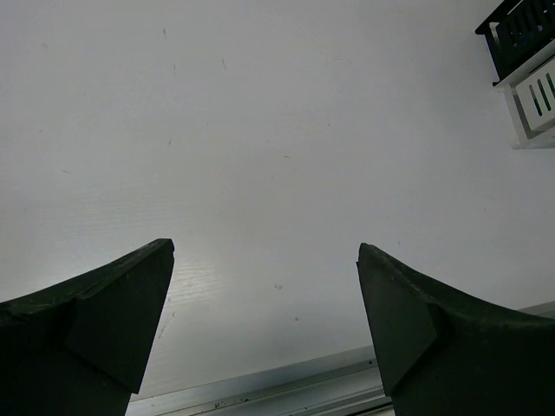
Question: What depth would a depth sensor at the camera report for the spot at pixel (174, 170)? I need it in centimeters. Roughly is fine. Digits only.
Answer: 39

Question: What distance is there between the spot at pixel (237, 401) and the spot at pixel (392, 309)? I need it in centimeters. Roughly is fine. Digits only.
Answer: 30

Question: Who's farther from the camera here, the spot at pixel (392, 309) or the spot at pixel (237, 401)?
Answer: spot at pixel (237, 401)

Question: For this photo, is the spot at pixel (61, 381) or the spot at pixel (117, 240) closer to the camera?
Answer: spot at pixel (61, 381)

